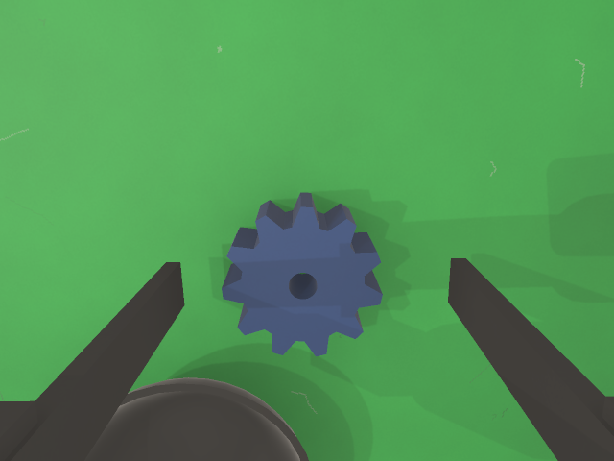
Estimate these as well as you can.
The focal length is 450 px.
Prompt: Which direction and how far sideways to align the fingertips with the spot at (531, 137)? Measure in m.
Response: 0.077 meters to the right

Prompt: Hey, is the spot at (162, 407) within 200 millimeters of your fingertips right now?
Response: Yes

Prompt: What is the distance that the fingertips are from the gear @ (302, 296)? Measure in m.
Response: 0.007 meters

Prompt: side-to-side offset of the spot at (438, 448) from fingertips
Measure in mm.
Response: 55 millimeters to the right

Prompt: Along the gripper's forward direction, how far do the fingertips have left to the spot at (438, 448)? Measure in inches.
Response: 0.9 inches

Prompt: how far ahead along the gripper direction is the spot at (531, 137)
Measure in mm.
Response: 20 millimeters

